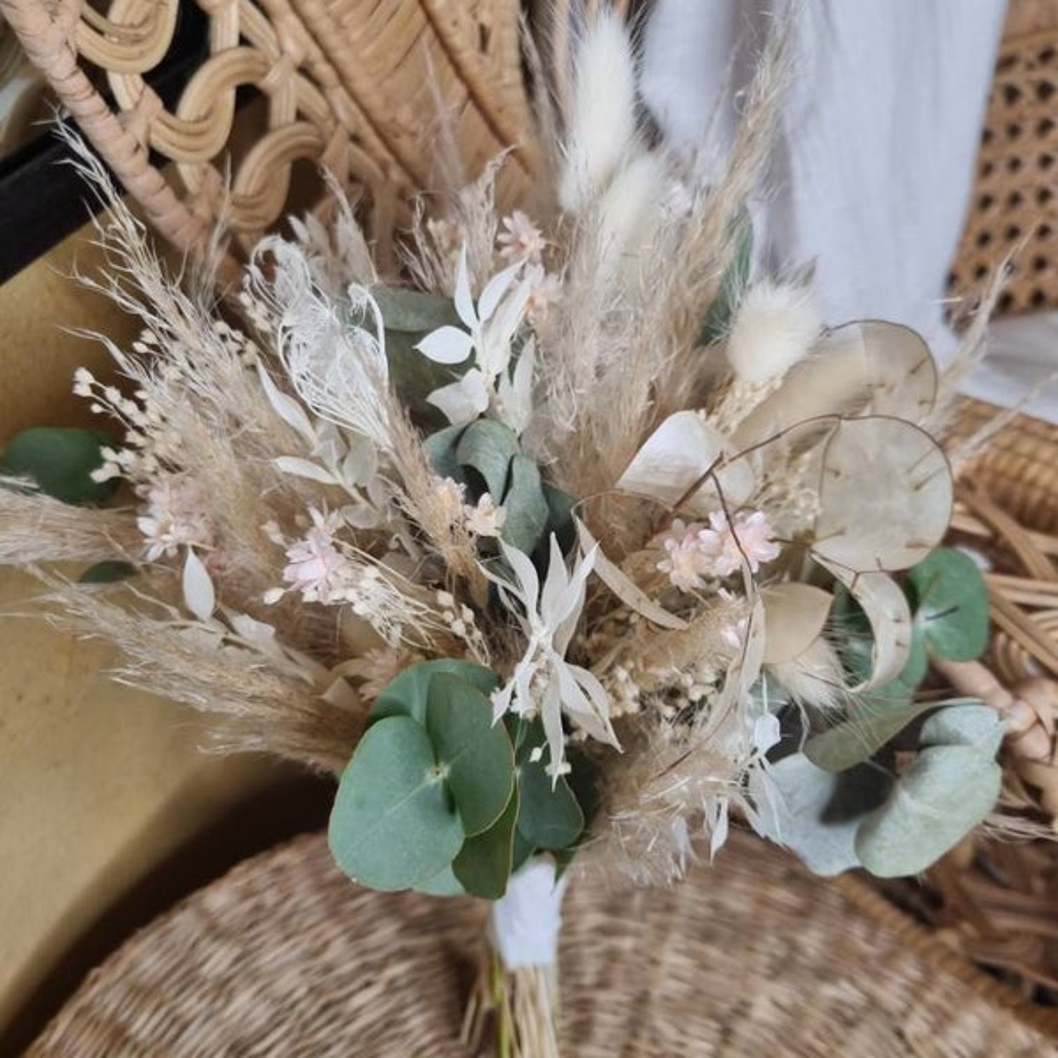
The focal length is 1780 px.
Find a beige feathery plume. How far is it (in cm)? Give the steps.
Position in the image: (219, 676)
Endpoints: (39, 573), (353, 746)
Size in pixels = √((353 - 39)² + (746 - 573)²) = 359 px
Actual size ≈ 12.7 cm
Depth = focal length × actual size / size in pixels = 1780 × 12.7 / 359 = 63.0 cm
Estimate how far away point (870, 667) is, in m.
0.643
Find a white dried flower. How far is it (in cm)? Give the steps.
Position in the image: (549, 651)
Endpoints: (552, 533), (565, 769)
Size in pixels = √((565 - 552)² + (769 - 533)²) = 236 px
Actual size ≈ 7.6 cm
Depth = focal length × actual size / size in pixels = 1780 × 7.6 / 236 = 57.3 cm
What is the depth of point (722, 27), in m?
0.829
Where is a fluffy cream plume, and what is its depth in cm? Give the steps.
Position in the image: (718, 226)
Endpoints: (658, 413), (792, 4)
Size in pixels = √((792 - 658)² + (413 - 4)²) = 430 px
Actual size ≈ 14.9 cm
Depth = focal length × actual size / size in pixels = 1780 × 14.9 / 430 = 61.7 cm
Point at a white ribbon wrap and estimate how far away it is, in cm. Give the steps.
Position in the image: (529, 917)
Endpoints: (517, 968), (542, 859)
Size in pixels = √((542 - 517)² + (968 - 859)²) = 112 px
Actual size ≈ 4.7 cm
Depth = focal length × actual size / size in pixels = 1780 × 4.7 / 112 = 74.7 cm
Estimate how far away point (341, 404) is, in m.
0.565
